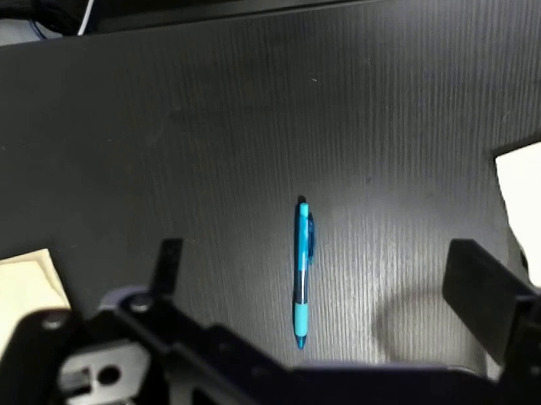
Out of the spot at pixel (381,394) and the pen @ (301,274), which is closer in?
1) the pen @ (301,274)
2) the spot at pixel (381,394)
2) the spot at pixel (381,394)
The spot at pixel (234,227) is how far from the camera?
1) 66.6 inches
2) 25.1 inches
3) 15.4 inches
4) 40.9 inches
3) 15.4 inches
Of the spot at pixel (518,37) and the spot at pixel (433,319), which has the smaller depth?
1) the spot at pixel (518,37)
2) the spot at pixel (433,319)
1) the spot at pixel (518,37)
Where along the depth axis is the spot at pixel (138,103), counting from the camera?
1) 13.8 inches
2) 6.4 inches
3) 29.9 inches
4) 2.9 inches
1) 13.8 inches
Work out how far the spot at pixel (108,328) is from the camera's viewpoint.
1) 9.1 inches
2) 4.3 inches
2) 4.3 inches
Guess how far the spot at pixel (530,12) is from the lens.
1) 29.1 inches
2) 2.8 inches
3) 6.0 inches
4) 13.3 inches
4) 13.3 inches
